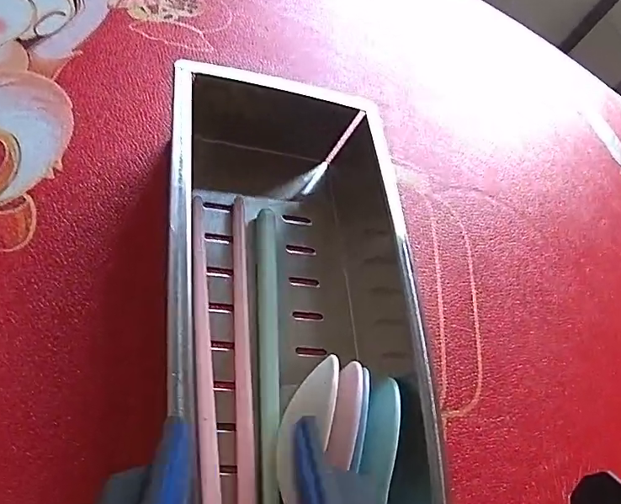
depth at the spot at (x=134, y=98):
24 centimeters.
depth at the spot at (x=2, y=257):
17 centimeters.
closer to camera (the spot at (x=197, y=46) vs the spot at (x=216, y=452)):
The spot at (x=216, y=452).
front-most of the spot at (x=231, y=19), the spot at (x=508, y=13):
The spot at (x=231, y=19).
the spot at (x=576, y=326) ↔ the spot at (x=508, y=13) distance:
121 centimeters.
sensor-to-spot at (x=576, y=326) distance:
30 centimeters.
